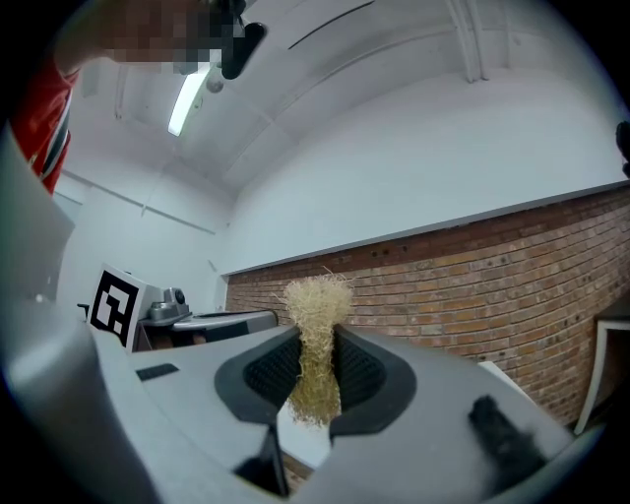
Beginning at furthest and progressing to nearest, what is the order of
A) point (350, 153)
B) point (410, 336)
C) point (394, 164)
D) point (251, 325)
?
point (350, 153) → point (394, 164) → point (410, 336) → point (251, 325)

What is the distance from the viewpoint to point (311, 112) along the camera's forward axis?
149.4cm

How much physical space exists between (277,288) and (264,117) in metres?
2.172

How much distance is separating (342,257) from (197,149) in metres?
2.978

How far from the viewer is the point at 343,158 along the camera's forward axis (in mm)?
1208

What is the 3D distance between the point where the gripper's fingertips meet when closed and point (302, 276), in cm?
120.1

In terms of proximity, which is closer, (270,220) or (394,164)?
(394,164)

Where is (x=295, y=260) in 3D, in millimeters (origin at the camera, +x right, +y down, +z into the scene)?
(-196, 82, 1326)

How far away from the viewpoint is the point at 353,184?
1048 mm

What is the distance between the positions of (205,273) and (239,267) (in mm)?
890

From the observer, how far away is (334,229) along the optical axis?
3.414 feet

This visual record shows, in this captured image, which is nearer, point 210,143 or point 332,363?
point 332,363

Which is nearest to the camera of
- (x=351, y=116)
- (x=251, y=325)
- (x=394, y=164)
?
(x=251, y=325)

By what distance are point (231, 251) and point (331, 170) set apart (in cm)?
185.1

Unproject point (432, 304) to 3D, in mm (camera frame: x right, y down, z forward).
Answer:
(614, 286, 653)

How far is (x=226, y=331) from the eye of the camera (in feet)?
0.366

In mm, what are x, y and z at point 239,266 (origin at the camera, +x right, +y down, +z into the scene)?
(-1023, 197, 1817)

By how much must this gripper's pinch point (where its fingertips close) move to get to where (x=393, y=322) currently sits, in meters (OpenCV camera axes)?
(0.441, 0.356, 0.646)

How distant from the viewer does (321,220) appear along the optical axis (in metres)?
1.145

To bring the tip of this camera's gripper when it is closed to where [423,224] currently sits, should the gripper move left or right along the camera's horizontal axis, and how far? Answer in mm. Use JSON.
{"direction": "right", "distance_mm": 567}

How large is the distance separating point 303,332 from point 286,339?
1.7cm

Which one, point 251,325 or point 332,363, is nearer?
point 332,363

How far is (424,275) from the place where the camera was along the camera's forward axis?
722mm

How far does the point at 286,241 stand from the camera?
133.4 centimetres

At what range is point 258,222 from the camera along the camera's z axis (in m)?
1.818

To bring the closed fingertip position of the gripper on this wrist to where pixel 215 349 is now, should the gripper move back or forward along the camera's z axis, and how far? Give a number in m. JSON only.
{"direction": "back", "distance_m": 0.052}

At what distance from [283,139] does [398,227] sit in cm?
209.0
